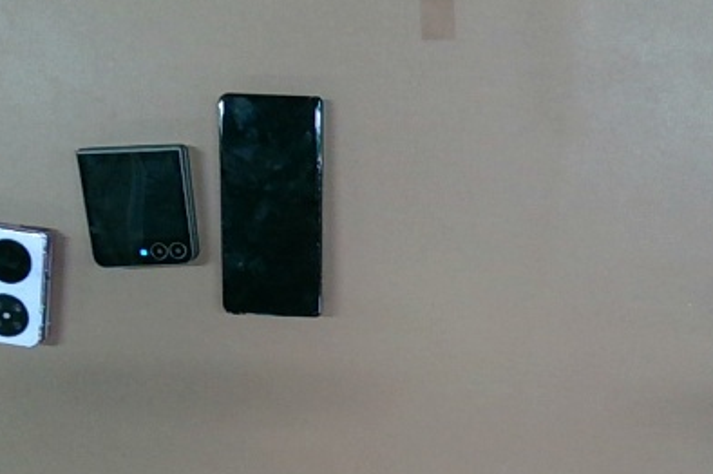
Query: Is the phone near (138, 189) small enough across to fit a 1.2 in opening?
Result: Nope
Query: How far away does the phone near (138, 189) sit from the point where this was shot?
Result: 19 in
